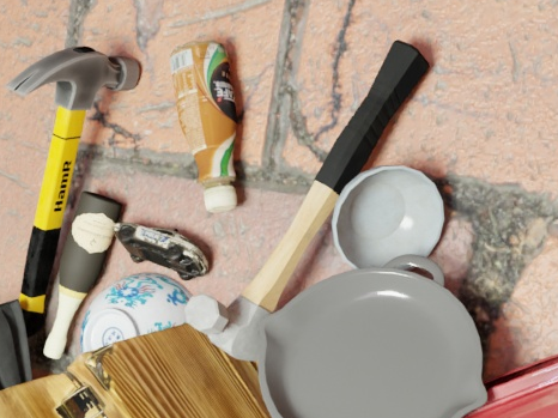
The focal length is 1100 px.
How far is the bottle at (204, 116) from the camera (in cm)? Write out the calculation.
Edges: (197, 41), (222, 212)
Real size across the line of sight: about 17.4 cm
Size in pixels = sqrt((222 - 197)^2 + (212 - 41)^2) = 173 px
Depth = focal length * real size / size in pixels = 1100 * 17.4 / 173 = 110.6 cm
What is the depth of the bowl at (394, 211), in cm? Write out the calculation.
Edges: (331, 217), (444, 217)
Real size across the line of sight: about 10.5 cm
Size in pixels = 444 - 331 = 113 px
Depth = focal length * real size / size in pixels = 1100 * 10.5 / 113 = 102.2 cm
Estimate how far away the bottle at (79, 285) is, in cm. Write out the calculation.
Edges: (104, 195), (52, 360)
Real size across the line of sight: about 18.7 cm
Size in pixels = sqrt((104 - 52)^2 + (360 - 195)^2) = 173 px
Depth = focal length * real size / size in pixels = 1100 * 18.7 / 173 = 118.9 cm
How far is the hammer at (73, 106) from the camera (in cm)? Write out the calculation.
Edges: (135, 59), (27, 335)
Real size across the line of sight: about 31.3 cm
Size in pixels = sqrt((135 - 27)^2 + (335 - 59)^2) = 296 px
Depth = focal length * real size / size in pixels = 1100 * 31.3 / 296 = 116.3 cm
